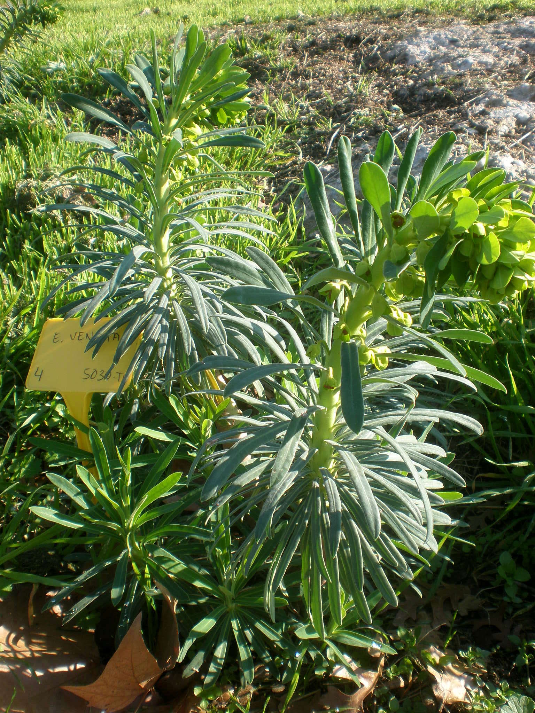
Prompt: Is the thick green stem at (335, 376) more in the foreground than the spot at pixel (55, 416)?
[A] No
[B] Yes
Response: B

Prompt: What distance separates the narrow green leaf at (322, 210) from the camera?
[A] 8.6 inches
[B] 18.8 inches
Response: B

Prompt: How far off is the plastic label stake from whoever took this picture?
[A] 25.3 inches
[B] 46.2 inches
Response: A

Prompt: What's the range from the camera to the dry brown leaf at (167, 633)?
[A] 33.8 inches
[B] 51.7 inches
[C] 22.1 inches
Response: C

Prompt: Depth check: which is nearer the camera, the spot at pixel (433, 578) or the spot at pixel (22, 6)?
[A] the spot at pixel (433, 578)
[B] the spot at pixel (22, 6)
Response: A

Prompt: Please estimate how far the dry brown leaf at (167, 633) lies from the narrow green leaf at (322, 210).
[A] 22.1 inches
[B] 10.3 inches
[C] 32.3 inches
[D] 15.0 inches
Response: D

